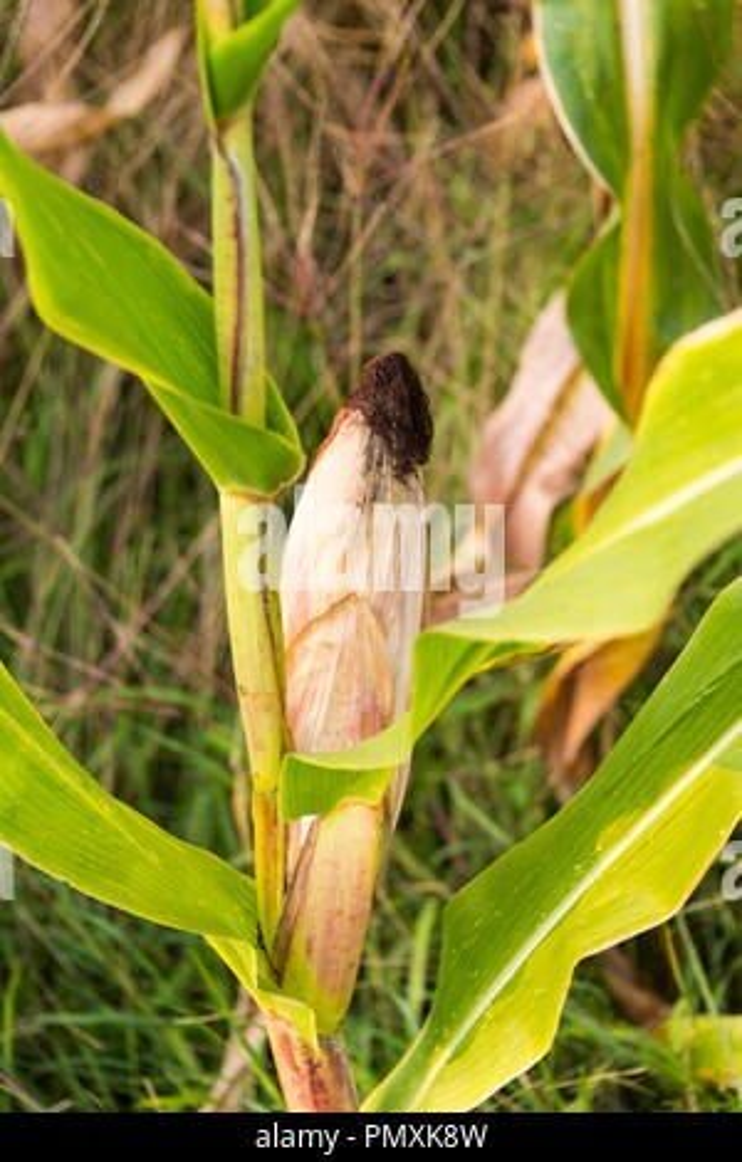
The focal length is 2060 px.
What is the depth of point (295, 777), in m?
0.740
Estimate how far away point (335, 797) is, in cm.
75.3
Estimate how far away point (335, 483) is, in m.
0.760
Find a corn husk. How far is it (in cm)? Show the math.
Position in the image: (349, 658)
Edges: (330, 1024), (384, 357)
Apparent size = sqrt((384 - 330)^2 + (1024 - 357)^2) = 669 px
Real size ≈ 25.0 cm
Distance = focal length * real size / apparent size = 2060 * 25.0 / 669 = 77.0 cm
